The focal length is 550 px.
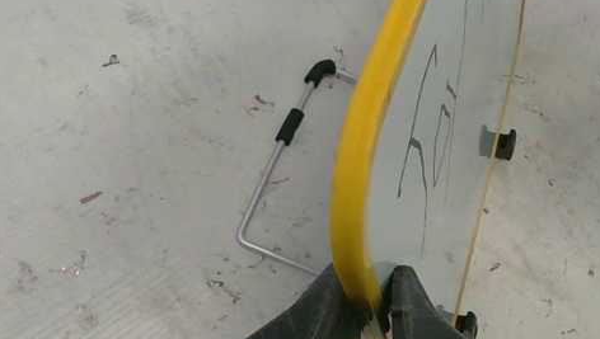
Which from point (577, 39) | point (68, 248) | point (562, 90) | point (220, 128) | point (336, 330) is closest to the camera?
point (336, 330)

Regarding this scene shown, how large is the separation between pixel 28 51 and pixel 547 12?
44.4cm

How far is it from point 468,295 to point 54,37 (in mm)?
319

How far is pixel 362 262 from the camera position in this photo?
103 mm

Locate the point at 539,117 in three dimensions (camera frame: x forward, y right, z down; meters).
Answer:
(0.467, 0.213, -0.047)

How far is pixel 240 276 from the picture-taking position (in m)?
0.34

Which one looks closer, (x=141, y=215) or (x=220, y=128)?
(x=141, y=215)

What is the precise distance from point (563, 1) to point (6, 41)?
1.583 ft

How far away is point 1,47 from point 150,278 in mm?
164

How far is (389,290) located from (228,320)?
22.0cm

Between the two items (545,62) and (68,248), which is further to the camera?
(545,62)

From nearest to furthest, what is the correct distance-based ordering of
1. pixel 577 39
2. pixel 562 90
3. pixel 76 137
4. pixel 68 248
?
1. pixel 68 248
2. pixel 76 137
3. pixel 562 90
4. pixel 577 39

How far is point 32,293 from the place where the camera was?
310 millimetres

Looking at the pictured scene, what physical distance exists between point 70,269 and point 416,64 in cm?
26.2

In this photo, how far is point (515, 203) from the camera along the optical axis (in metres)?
0.42

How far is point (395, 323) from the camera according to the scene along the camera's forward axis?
0.10 metres

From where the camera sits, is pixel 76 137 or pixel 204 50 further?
pixel 204 50

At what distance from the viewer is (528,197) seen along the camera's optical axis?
0.43 meters

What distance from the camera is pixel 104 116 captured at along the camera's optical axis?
1.183ft

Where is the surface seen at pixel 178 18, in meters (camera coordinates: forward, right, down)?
(0.402, -0.080, -0.102)

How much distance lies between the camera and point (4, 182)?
33.0cm

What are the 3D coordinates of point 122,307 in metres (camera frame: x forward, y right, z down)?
(0.319, -0.097, 0.077)

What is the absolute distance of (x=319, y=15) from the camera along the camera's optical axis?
1.440ft
